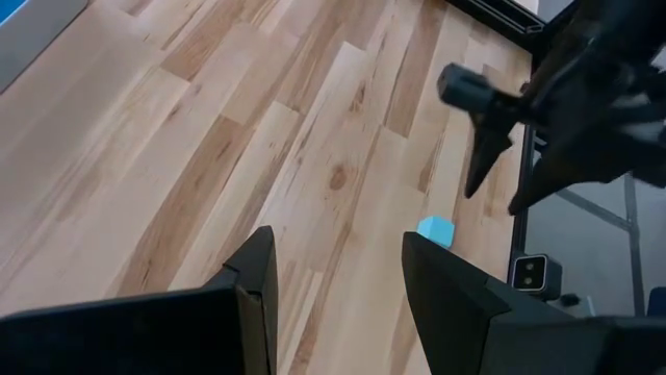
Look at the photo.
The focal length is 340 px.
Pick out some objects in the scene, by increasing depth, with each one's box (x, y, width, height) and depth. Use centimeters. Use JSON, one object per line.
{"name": "light blue cube", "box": [417, 217, 38, 32], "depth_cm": 39.4}
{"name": "black camera", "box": [511, 254, 51, 47], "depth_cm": 41.2}

